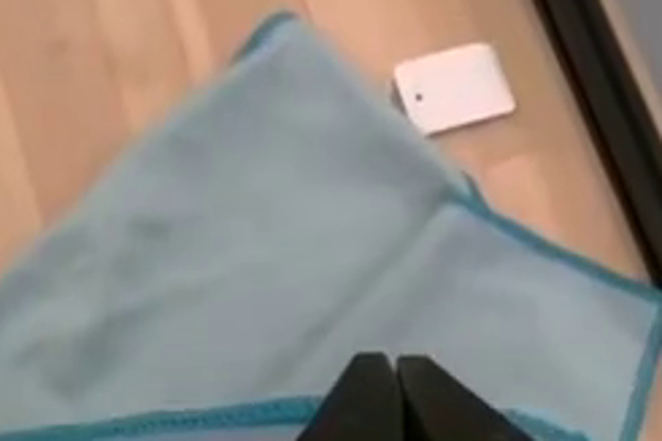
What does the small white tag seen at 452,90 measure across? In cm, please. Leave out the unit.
3.6
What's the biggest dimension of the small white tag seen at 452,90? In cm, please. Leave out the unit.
5.0
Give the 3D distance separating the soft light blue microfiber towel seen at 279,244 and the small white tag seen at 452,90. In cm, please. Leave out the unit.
10.7
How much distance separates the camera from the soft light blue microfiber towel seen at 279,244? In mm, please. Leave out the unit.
383
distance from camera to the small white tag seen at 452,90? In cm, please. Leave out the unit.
40.0
